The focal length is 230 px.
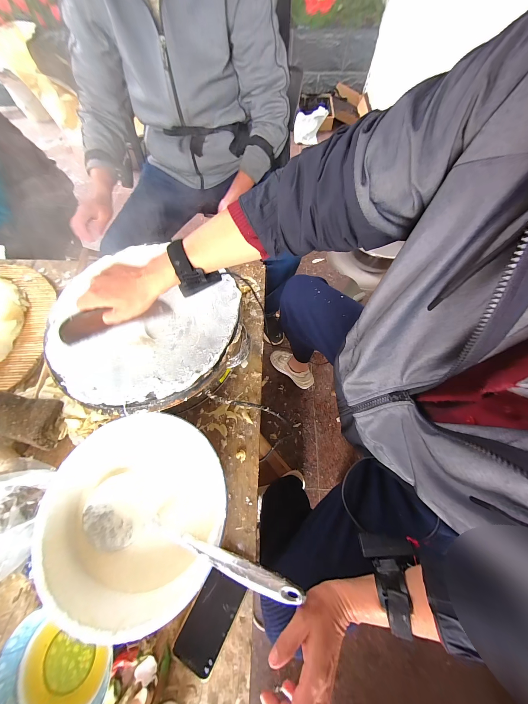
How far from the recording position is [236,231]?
29.6cm

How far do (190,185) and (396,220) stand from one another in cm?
73.7

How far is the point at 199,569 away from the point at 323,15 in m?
3.028

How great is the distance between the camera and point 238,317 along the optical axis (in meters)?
0.455

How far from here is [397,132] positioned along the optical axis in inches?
7.06

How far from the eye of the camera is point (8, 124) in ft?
2.414

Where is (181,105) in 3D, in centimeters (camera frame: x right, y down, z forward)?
(-19.1, -57.1, 53.3)

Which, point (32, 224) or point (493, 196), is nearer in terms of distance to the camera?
point (493, 196)

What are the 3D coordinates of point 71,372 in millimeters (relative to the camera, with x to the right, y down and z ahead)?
(-344, 37, 410)

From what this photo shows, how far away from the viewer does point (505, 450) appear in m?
0.148

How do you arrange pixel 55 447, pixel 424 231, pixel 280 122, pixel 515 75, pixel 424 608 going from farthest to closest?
pixel 280 122 > pixel 55 447 > pixel 424 608 > pixel 424 231 > pixel 515 75

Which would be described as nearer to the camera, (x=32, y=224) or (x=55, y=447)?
(x=55, y=447)

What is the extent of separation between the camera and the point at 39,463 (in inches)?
19.05

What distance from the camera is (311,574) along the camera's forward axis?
1.079ft

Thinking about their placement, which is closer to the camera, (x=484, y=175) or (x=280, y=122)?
(x=484, y=175)

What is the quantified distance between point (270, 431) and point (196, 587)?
24.86 inches

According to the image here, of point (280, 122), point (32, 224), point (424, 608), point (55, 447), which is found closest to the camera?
point (424, 608)

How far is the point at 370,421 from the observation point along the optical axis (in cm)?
31.8

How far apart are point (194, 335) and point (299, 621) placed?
42.7cm

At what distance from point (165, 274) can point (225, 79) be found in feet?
1.892

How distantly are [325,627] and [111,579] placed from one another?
0.329 metres

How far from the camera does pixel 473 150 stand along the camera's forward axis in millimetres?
144

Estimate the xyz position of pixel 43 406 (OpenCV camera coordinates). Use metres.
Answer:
(-0.479, 0.119, 0.499)
